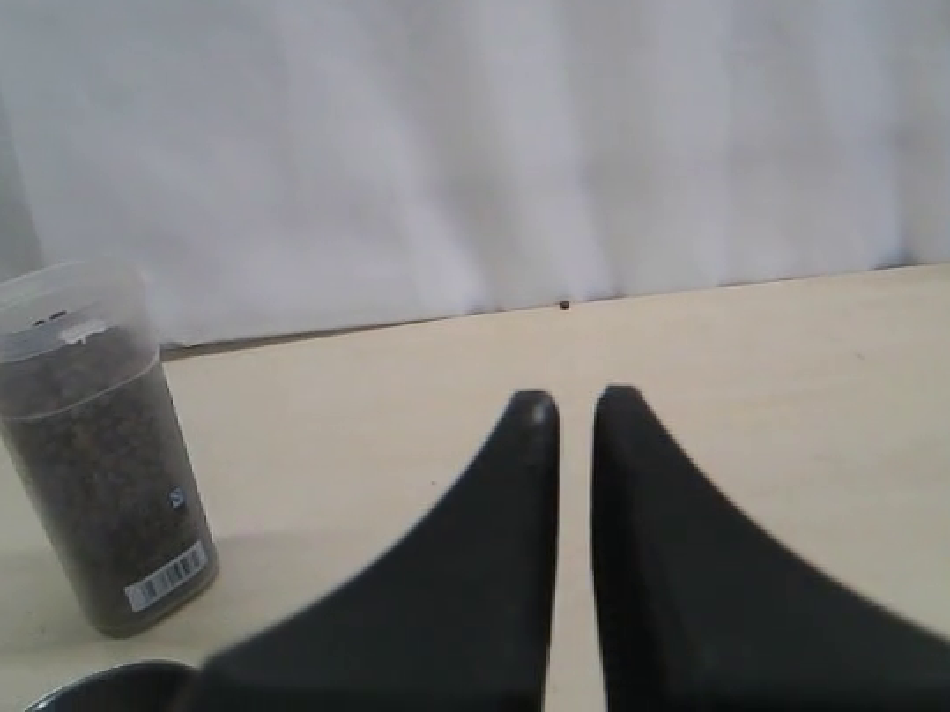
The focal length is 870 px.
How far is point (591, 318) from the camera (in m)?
0.707
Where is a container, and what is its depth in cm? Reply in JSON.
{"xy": [104, 450], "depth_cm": 39.6}
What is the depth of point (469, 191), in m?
0.692
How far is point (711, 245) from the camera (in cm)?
72.5
